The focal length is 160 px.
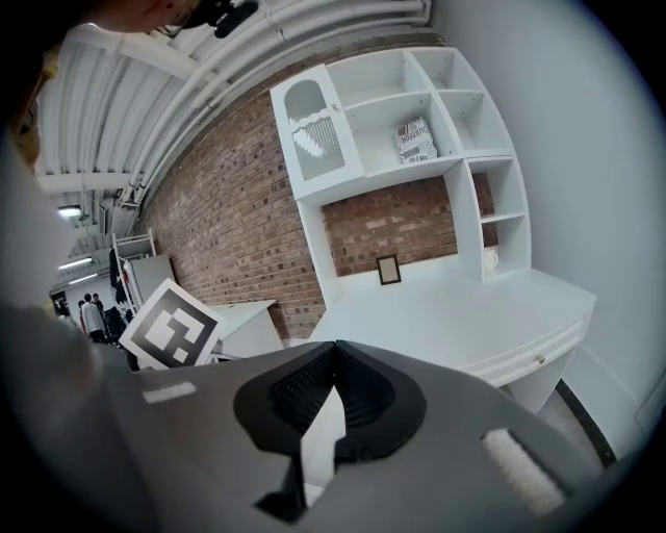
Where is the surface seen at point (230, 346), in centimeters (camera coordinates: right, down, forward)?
(-56.4, 44.6, 70.0)

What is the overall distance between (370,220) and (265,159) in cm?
83.3

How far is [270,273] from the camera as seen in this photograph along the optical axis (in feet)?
3.655

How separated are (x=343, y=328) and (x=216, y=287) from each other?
1.433 metres

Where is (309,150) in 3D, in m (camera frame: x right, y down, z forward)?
(-0.104, -0.463, 0.557)

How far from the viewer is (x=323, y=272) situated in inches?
28.79

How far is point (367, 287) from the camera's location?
84.5 centimetres

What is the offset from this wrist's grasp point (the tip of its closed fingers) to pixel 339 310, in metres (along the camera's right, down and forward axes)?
(0.028, 0.153, 0.562)

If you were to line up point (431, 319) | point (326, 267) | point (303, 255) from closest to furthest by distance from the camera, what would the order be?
point (431, 319)
point (326, 267)
point (303, 255)

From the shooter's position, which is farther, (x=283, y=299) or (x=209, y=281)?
(x=209, y=281)

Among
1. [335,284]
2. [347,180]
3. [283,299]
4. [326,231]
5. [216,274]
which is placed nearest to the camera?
[347,180]

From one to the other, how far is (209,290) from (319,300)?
124.2cm

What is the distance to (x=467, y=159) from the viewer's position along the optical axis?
0.425 m

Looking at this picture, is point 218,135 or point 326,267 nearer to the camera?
point 326,267

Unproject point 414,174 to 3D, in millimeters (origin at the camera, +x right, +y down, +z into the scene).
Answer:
(351, -393, 594)

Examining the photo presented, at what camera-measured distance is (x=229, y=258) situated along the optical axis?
1192 millimetres

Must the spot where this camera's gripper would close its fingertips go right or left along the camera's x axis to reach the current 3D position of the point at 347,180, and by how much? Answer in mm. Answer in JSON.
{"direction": "right", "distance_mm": 52}

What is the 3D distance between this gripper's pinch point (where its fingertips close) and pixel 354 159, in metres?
0.610

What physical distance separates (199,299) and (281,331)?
3.877 ft

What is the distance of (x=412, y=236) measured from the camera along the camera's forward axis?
0.823 metres

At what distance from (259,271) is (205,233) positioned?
726 mm

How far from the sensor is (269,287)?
1.146 metres

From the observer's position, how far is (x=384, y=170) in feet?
1.704

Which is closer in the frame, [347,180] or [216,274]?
[347,180]

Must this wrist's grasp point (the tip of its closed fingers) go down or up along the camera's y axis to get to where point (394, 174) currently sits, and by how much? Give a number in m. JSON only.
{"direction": "up", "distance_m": 0.413}

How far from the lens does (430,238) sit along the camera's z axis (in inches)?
31.50

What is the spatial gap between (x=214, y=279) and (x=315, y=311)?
3.501 feet
